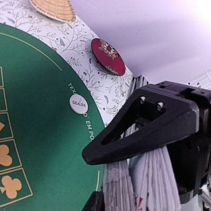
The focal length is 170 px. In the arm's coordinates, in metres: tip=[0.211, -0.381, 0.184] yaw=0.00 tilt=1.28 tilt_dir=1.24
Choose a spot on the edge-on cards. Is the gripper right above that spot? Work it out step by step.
Edge-on cards: pixel (139, 194)
Where the gripper would land: (28, 204)
Error right in the image ≈ -0.006 m (measured in the arm's xy plane; from this camera angle, the point appears right of the landing spot)
Error up in the image ≈ -0.002 m
Image right, in the arm's axes = (cos(yaw), sin(yaw)) = (cos(0.00), sin(0.00)) = (1.000, 0.000)
Image up, in the arm's axes = (-sin(yaw), cos(yaw)) = (0.000, 1.000)
Move = error right × image right + error up × image up = -0.006 × (1.000, 0.000) + (-0.002) × (0.000, 1.000) = (-0.006, -0.002) m
Goal = tip + move = (0.211, -0.381) + (-0.006, -0.002) = (0.205, -0.383) m
Distance to move = √((-0.006)² + (-0.002)²) = 0.006 m
Lined up (within 0.02 m)? 0.006 < 0.02, so yes
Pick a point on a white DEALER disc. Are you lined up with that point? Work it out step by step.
White DEALER disc: pixel (79, 104)
Where the gripper would land: (28, 204)
Error right in the image ≈ 0.052 m
Error up in the image ≈ 0.221 m
Image right, in the arm's axes = (cos(yaw), sin(yaw)) = (cos(0.00), sin(0.00)) = (1.000, 0.000)
Image up, in the arm's axes = (-sin(yaw), cos(yaw)) = (0.000, 1.000)
Move = error right × image right + error up × image up = 0.052 × (1.000, 0.000) + 0.221 × (0.000, 1.000) = (0.052, 0.221) m
Goal = tip + move = (0.211, -0.381) + (0.052, 0.221) = (0.263, -0.160) m
Distance to move = √(0.052² + 0.221²) = 0.227 m
Lined up (within 0.02 m)? 0.227 ≥ 0.02, so no
